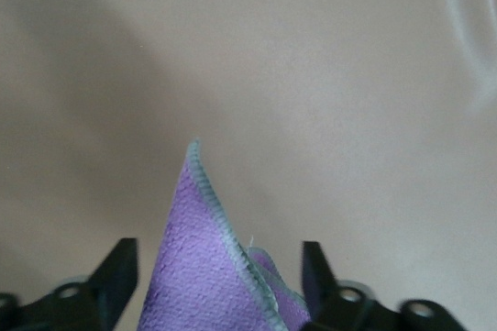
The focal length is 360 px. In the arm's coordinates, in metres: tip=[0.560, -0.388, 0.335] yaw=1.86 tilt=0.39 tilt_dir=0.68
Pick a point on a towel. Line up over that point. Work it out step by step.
Towel: at (217, 293)
Spot straight below the gripper: (219, 266)
Gap right in the picture ~ -0.003 m
Gap up in the picture ~ 0.013 m (measured parallel to the ground, though from here the point appears below the landing spot)
Picture right, in the arm's axes = (cos(yaw), sin(yaw)) = (cos(1.86), sin(1.86)) = (-0.285, 0.958)
Picture up, in the arm's axes = (-sin(yaw), cos(yaw)) = (-0.958, -0.285)
Move = gap right * picture right + gap up * picture up = -0.003 * (-0.285, 0.958) + 0.013 * (-0.958, -0.285) = (-0.012, -0.007) m
New position = tip + move = (0.560, -0.388) + (-0.012, -0.007) = (0.548, -0.395) m
Length of the move = sqrt((-0.012)**2 + (-0.007)**2) = 0.014 m
Already lined up (within 0.02 m)? 0.014 < 0.02, so yes
